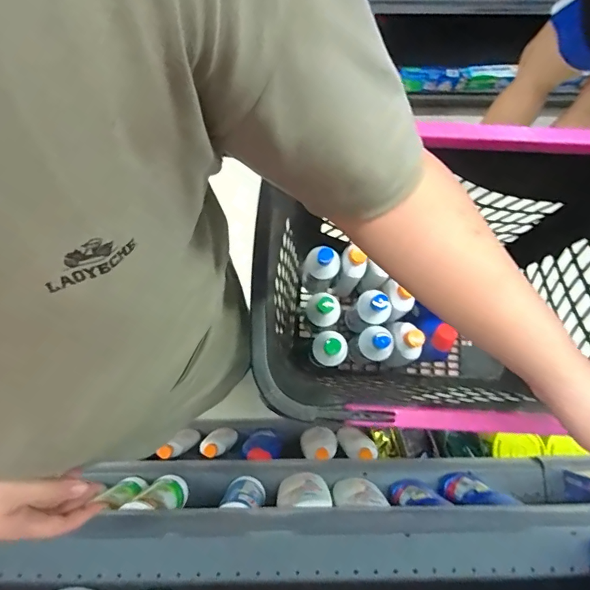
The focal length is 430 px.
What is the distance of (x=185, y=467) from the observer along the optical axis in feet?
2.917

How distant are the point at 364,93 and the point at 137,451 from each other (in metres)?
0.456

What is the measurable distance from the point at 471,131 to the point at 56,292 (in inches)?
20.85

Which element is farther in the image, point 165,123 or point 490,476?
point 490,476

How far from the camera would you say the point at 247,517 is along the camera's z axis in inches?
22.85

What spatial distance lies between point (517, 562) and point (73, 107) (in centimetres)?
66.5

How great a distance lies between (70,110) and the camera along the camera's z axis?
15.8cm

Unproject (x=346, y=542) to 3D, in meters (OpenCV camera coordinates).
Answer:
(0.066, 0.320, 0.552)

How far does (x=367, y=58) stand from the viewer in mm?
255

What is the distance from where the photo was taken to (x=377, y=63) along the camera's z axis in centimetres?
26.7

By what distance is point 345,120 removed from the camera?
255mm

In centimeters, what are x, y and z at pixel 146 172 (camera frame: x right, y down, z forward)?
(-7.0, -5.8, 20.2)

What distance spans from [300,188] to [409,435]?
3.417 ft

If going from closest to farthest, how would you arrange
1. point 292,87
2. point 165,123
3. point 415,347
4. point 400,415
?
point 165,123, point 292,87, point 400,415, point 415,347

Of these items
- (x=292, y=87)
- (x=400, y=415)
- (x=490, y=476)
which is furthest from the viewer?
(x=490, y=476)

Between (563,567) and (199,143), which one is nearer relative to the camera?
(199,143)

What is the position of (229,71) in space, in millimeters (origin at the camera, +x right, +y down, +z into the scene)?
(-29, -100, 190)

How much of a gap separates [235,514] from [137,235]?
1.610 ft

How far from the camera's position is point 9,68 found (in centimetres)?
14.2

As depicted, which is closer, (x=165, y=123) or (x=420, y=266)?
(x=165, y=123)

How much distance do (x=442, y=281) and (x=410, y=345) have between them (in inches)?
15.49

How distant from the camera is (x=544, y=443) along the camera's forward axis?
43.40 inches

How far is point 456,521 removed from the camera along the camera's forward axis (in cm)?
56.1
